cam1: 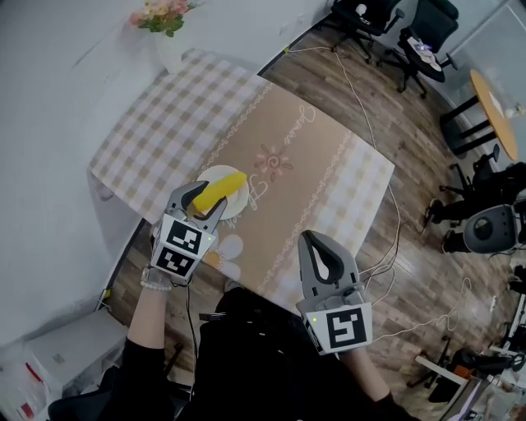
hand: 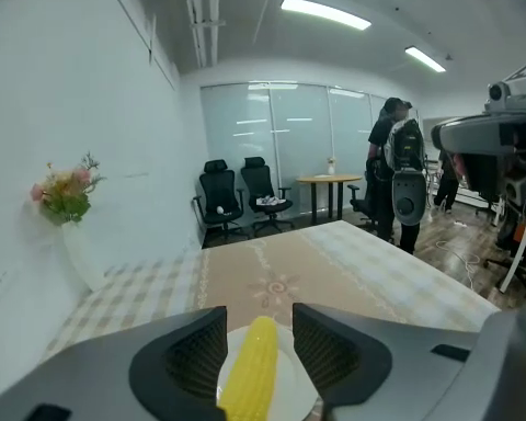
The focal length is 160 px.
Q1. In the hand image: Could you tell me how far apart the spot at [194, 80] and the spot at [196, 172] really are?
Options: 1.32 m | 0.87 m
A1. 1.32 m

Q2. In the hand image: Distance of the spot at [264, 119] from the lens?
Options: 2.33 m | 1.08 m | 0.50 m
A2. 2.33 m

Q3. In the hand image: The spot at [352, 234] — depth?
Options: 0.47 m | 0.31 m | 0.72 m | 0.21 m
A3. 0.47 m

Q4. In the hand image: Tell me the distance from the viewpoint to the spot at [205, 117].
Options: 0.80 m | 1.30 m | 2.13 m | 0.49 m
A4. 2.13 m

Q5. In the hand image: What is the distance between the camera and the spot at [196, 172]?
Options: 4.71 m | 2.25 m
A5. 2.25 m

